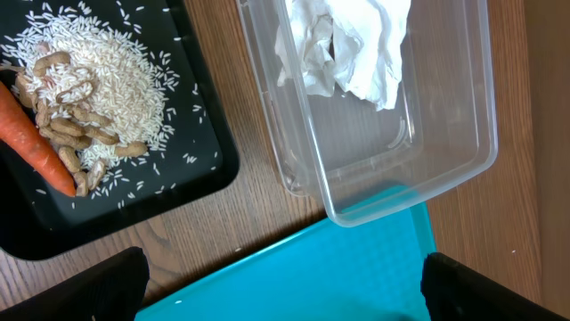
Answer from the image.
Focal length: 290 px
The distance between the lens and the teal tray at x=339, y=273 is thirty-five centimetres.
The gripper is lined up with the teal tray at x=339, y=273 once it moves seven centimetres right and twenty-one centimetres down.
